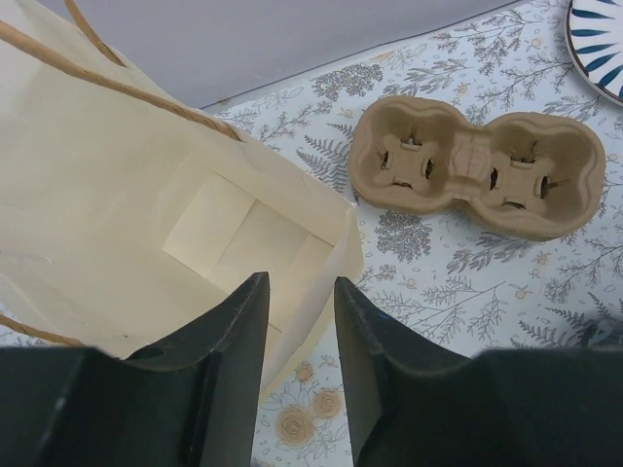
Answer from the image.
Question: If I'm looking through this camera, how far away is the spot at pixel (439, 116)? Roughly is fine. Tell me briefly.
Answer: 14 in or so.

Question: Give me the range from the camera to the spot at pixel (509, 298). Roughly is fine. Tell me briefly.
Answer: 15 in.

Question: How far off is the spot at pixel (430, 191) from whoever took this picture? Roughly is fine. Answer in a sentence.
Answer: That's 15 in.

